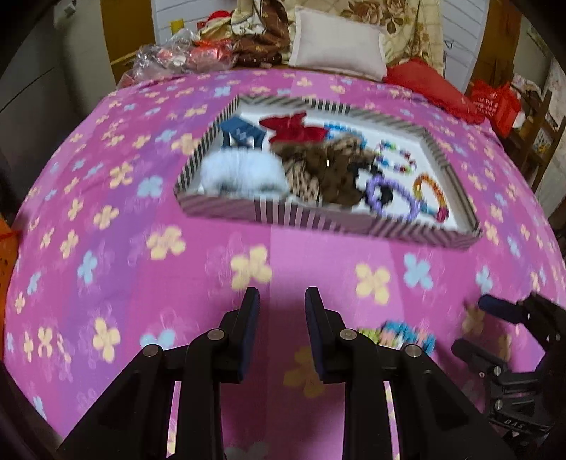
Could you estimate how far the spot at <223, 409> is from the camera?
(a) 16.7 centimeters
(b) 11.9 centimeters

b

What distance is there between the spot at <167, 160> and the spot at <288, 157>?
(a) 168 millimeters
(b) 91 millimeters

a

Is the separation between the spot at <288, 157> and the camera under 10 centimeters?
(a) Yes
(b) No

b

